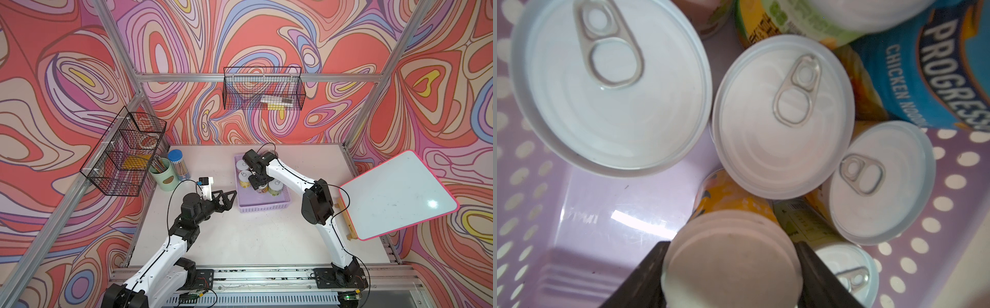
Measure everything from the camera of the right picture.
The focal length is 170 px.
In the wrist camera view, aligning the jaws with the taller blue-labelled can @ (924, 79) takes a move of 8.1 cm to the right and 8.1 cm up.
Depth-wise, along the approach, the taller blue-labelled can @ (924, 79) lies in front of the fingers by 1.9 cm.
